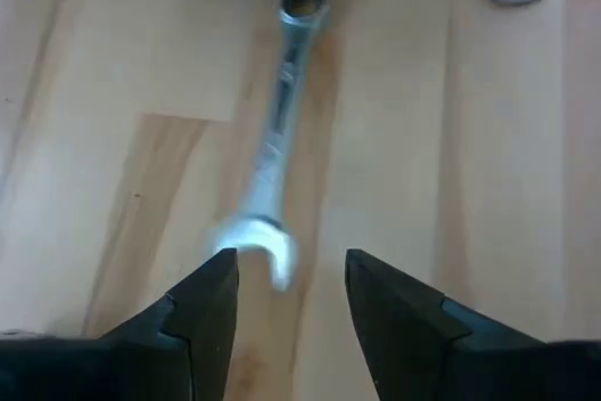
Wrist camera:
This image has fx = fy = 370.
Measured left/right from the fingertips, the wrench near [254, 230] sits 1.2 centimeters left.
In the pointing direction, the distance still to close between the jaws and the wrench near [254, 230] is 3.6 centimeters.
